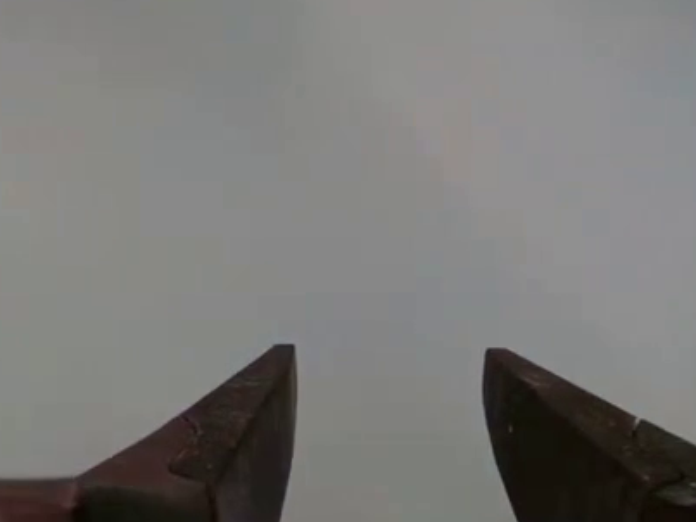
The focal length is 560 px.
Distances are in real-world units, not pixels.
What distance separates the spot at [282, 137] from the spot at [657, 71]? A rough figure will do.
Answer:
About 7 inches.
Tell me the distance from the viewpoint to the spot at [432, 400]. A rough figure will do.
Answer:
About 10 inches.
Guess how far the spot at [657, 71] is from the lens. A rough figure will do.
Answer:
About 10 inches.
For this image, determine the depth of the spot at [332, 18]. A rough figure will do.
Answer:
About 10 inches.
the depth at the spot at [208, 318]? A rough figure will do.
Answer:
About 10 inches.
